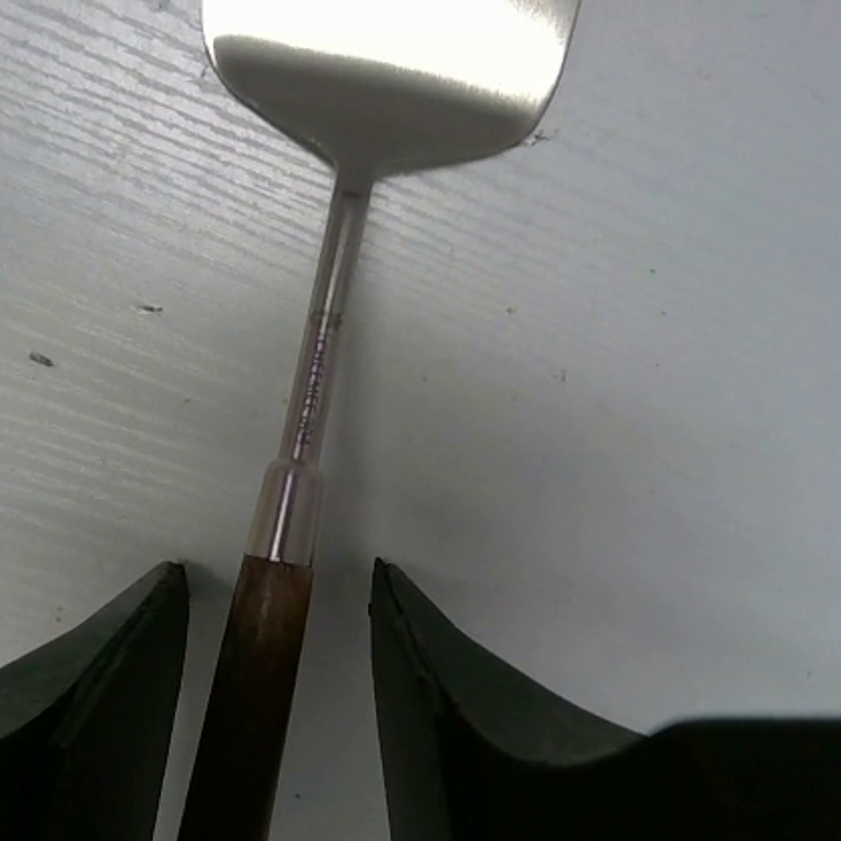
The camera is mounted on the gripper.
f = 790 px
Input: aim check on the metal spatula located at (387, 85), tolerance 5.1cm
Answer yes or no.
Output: No
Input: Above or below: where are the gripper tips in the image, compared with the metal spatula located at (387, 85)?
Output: Below
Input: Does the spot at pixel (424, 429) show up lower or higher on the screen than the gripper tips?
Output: Higher
